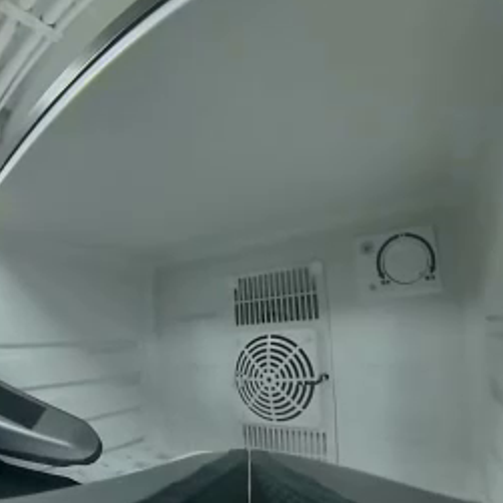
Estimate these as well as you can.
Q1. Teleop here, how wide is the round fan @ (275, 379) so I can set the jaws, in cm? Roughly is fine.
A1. 8 centimeters

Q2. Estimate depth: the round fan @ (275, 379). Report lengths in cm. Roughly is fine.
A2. 26 centimeters

